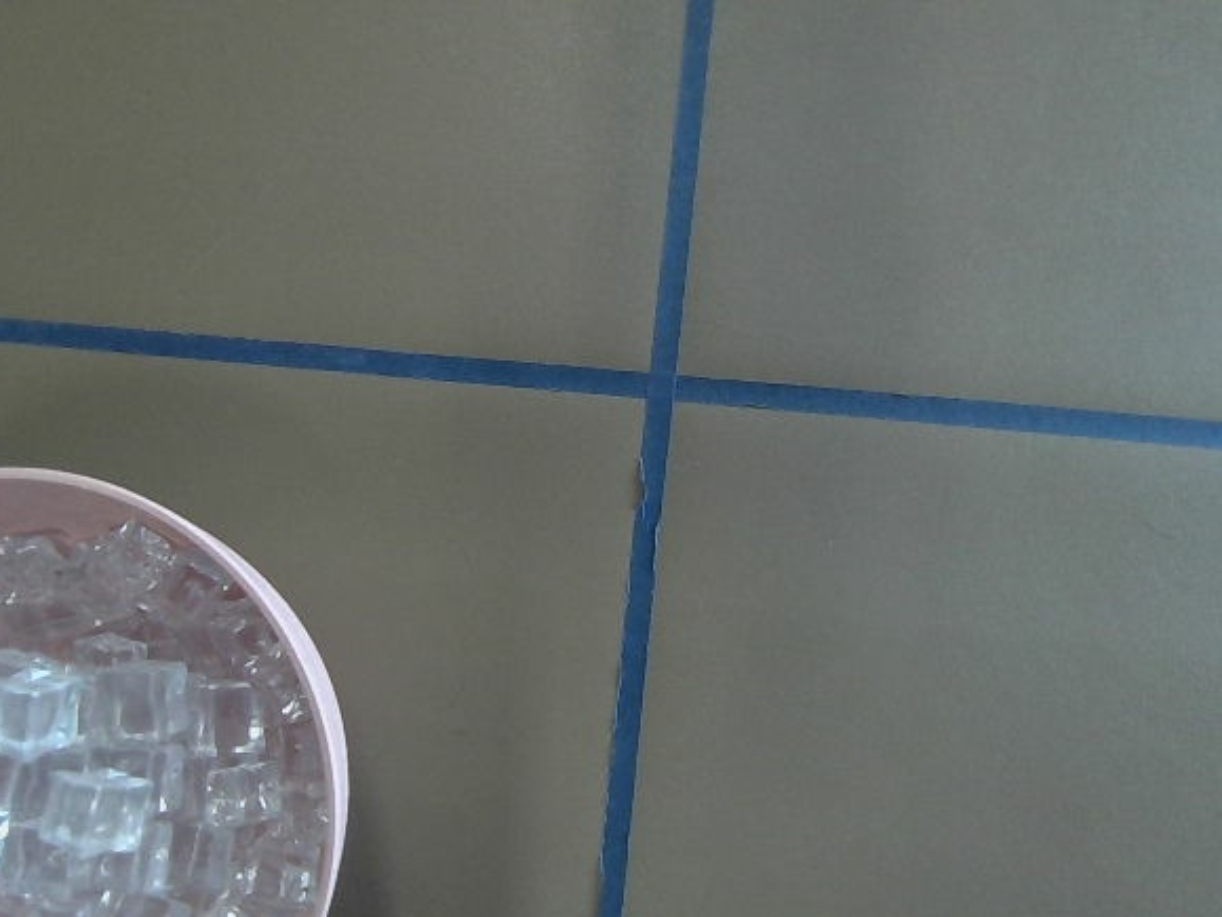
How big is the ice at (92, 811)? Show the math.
Physical span ≈ 3.2 cm
Endpoints: (46, 801), (143, 823)
Span in the image = √((143 - 46)² + (823 - 801)²) = 99 px
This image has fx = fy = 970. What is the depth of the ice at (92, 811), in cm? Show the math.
Depth = focal length · physical span / span in the image = 970 · 3.2 / 99 = 31.4 cm
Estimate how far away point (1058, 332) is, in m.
0.364
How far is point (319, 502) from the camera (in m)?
0.382
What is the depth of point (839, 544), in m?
0.366
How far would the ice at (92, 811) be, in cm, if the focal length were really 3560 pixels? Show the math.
Depth = focal length · physical span / span in the image = 3560 · 3.2 / 99 = 115.1 cm
